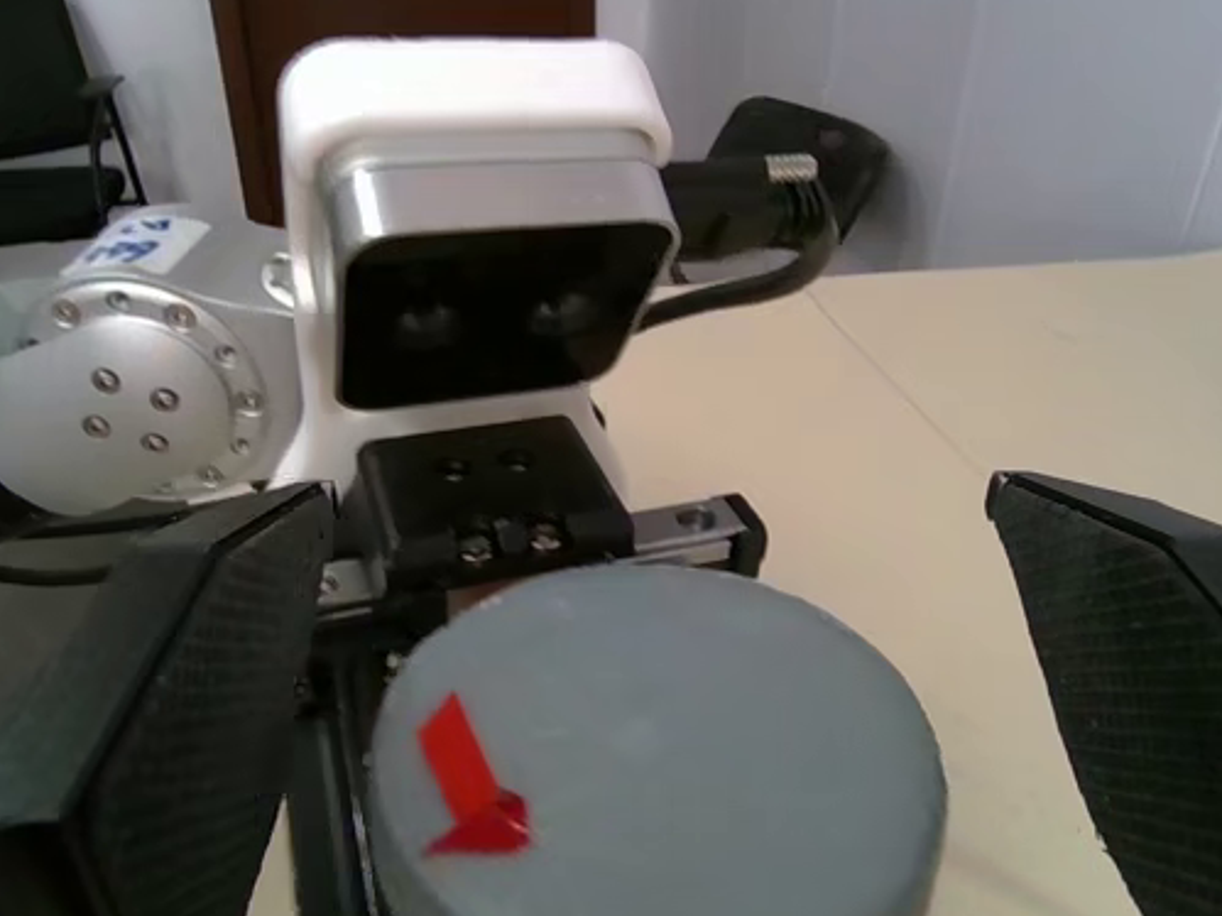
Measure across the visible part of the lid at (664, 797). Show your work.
Physical size: about 4.6 cm
Edge pixels: (366, 797), (946, 797)
Size in the image = 946 - 366 = 580 px
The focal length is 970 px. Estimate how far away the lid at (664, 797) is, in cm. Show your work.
Depth = focal length * physical size / size in the image = 970 * 4.6 / 580 = 7.7 cm
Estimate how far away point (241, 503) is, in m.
0.089
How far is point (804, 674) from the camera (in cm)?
8.4
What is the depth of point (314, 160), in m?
0.110
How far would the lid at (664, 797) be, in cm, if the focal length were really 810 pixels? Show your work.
Depth = focal length * physical size / size in the image = 810 * 4.6 / 580 = 6.4 cm
